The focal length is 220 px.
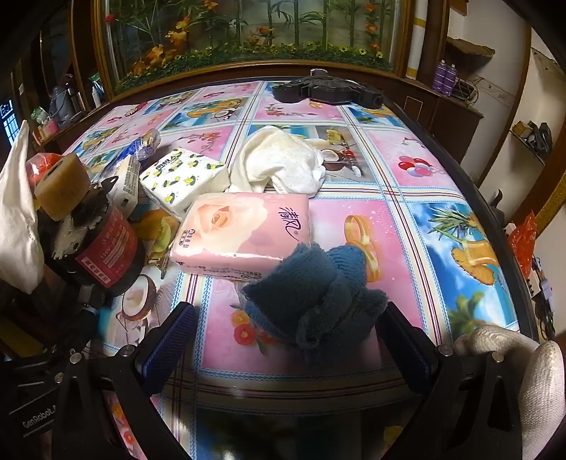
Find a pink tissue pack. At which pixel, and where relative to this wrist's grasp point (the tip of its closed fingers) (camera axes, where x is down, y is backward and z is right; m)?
[241,230], offset (-0.045, 0.002, -0.028)

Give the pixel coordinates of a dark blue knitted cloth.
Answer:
(311,293)

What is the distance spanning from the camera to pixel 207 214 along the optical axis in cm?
13.7

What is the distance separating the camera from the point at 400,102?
0.996 metres

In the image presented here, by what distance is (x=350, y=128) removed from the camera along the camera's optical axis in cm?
26.9

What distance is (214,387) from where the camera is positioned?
98 millimetres

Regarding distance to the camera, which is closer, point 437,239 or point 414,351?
point 414,351

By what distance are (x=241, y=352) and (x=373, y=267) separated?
10.0 centimetres

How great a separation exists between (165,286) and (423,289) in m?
0.178

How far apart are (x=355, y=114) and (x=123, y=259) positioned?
371 millimetres

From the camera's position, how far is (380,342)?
0.112 m

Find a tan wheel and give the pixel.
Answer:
(59, 187)

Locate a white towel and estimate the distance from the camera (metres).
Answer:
(279,162), 0.180 metres

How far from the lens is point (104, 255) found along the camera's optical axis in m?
0.106

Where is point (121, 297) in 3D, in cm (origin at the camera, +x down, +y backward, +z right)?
(3.8, -12.5, -12.2)

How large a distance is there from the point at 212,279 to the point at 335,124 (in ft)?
0.868

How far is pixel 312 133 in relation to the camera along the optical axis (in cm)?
25.3

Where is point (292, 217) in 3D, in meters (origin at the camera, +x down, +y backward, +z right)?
(-0.017, -0.134, 0.003)

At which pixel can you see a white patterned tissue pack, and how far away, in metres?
(184, 180), 0.164 metres

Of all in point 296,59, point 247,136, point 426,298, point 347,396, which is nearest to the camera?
point 347,396

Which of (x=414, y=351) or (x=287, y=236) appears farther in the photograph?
(x=287, y=236)

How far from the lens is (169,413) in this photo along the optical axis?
85 mm
